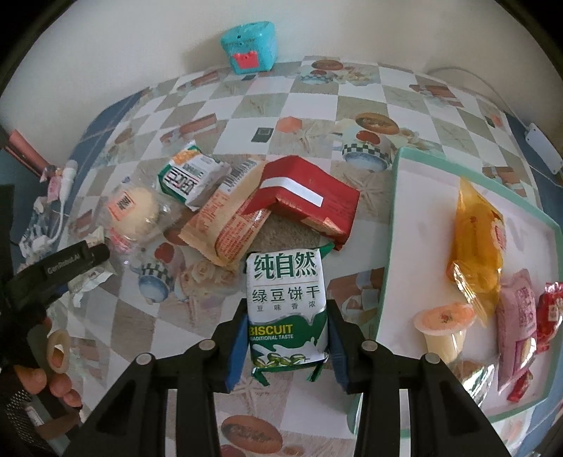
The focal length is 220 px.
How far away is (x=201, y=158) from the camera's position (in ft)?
0.608

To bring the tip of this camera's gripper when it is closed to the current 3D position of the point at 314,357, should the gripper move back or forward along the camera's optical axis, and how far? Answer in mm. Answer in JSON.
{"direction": "back", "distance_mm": 32}

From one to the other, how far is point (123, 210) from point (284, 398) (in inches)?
8.72

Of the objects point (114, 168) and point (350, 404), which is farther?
point (114, 168)

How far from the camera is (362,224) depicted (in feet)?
0.566

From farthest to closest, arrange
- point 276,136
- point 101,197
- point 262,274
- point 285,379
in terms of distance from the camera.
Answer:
point 101,197 → point 276,136 → point 285,379 → point 262,274

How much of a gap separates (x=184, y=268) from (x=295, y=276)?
4.75 inches

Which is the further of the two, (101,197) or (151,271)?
(101,197)

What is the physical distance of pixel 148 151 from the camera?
249 millimetres

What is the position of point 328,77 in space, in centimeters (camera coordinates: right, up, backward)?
(6.4, 25.8, -25.0)

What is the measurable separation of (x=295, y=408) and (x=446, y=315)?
0.131 m

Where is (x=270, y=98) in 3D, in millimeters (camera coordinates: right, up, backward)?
(-21, 204, -244)

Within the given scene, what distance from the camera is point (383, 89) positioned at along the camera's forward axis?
0.752 ft

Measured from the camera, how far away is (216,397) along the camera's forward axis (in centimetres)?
14.2

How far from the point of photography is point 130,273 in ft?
0.619

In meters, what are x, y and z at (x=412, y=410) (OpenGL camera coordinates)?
(0.048, -0.061, -0.054)

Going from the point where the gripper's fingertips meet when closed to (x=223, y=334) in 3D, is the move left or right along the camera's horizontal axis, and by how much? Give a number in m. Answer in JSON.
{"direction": "left", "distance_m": 0.028}

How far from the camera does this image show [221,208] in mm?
156

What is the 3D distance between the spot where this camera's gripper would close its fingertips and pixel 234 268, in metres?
0.062

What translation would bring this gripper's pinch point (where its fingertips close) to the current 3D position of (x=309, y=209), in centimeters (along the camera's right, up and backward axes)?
(1.4, 6.2, -1.2)

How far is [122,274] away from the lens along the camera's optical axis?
0.190 metres

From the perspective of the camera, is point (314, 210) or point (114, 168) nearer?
point (314, 210)

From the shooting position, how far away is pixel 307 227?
0.581 feet

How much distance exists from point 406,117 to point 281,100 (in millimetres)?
165

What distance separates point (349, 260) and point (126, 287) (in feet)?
0.739

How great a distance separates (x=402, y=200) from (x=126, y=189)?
0.895ft

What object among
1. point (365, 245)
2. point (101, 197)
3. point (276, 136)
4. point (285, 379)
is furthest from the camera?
point (101, 197)
